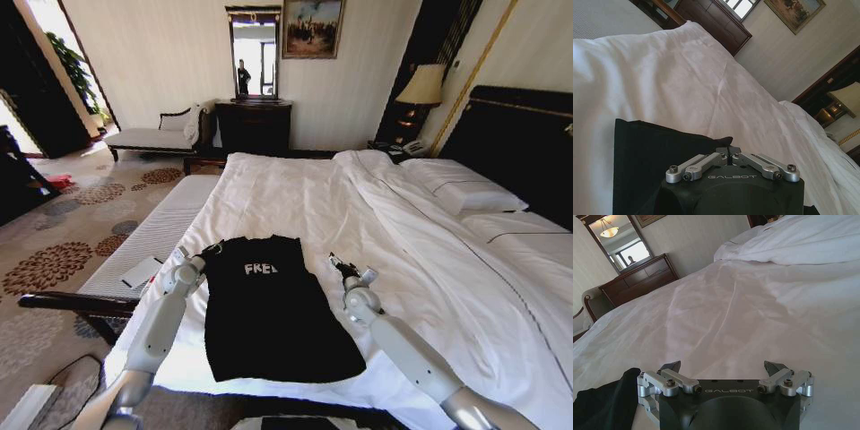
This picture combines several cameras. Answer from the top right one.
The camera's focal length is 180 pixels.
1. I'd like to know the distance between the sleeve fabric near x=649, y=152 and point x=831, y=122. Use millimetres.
2711 mm
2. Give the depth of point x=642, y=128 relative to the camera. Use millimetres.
232 mm
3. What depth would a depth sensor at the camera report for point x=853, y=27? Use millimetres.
3019 mm
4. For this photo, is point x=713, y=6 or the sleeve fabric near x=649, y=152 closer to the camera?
the sleeve fabric near x=649, y=152
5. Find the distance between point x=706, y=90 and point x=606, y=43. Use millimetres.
253 mm
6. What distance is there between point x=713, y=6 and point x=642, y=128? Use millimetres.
2842 mm
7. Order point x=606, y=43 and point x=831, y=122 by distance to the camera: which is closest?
point x=606, y=43
